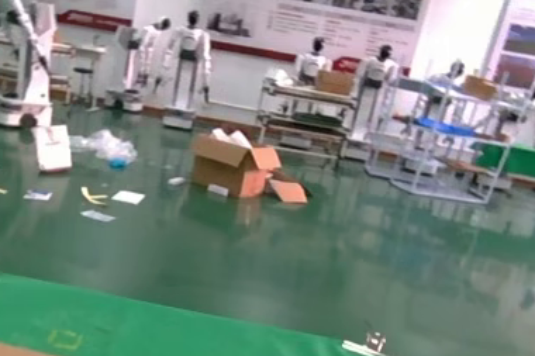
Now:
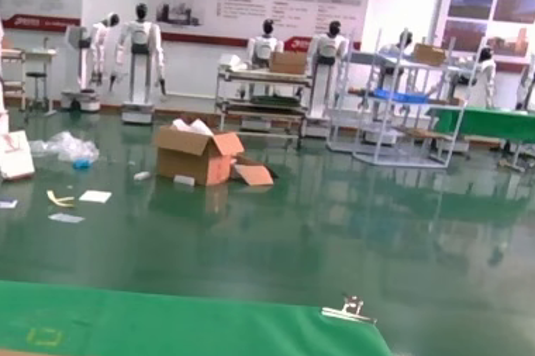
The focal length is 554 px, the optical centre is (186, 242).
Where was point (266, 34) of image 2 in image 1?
[315, 52]
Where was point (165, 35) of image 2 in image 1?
[214, 44]
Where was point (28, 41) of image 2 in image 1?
[79, 37]
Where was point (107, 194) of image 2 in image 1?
[140, 196]
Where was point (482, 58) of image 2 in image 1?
[534, 96]
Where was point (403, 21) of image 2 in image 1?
[456, 51]
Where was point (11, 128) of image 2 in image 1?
[54, 121]
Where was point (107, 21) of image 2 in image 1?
[158, 25]
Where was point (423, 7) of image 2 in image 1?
[477, 39]
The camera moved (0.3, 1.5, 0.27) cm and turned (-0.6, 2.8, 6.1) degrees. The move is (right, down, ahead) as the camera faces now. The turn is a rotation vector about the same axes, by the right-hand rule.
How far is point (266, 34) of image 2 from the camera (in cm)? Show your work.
In image 1: (315, 52)
Lens distortion: small
With the camera's turn undone = (315, 52) rotated by (0.6, -2.8, -6.1) degrees = (266, 36)
Parallax in y = 36 - 34 = 2 px, too small to triangulate
Depth ≈ 657.6 cm
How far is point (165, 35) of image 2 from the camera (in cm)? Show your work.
In image 1: (214, 44)
Lens distortion: small
With the camera's turn undone = (214, 44) rotated by (0.6, -2.8, -6.1) degrees = (165, 37)
Parallax in y = 37 - 35 = 2 px, too small to triangulate
Depth ≈ 708.4 cm
